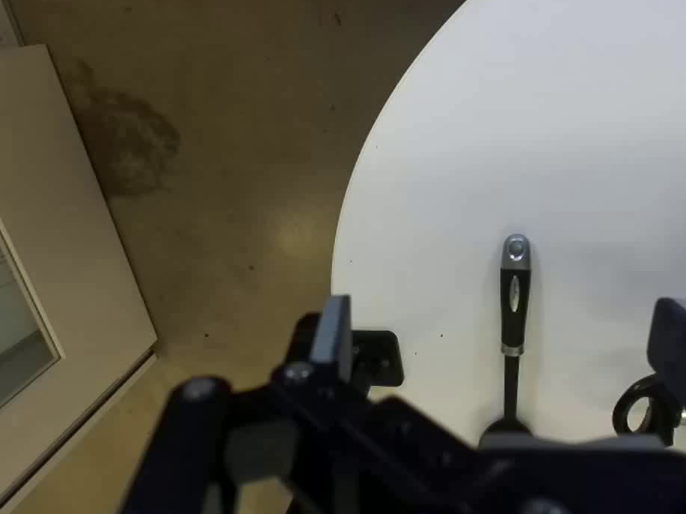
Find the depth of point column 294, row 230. 5.1 ft
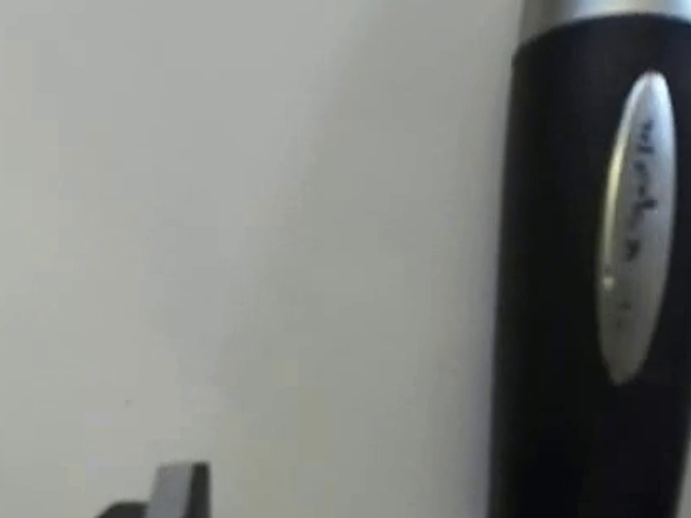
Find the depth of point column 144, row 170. 0.6 ft
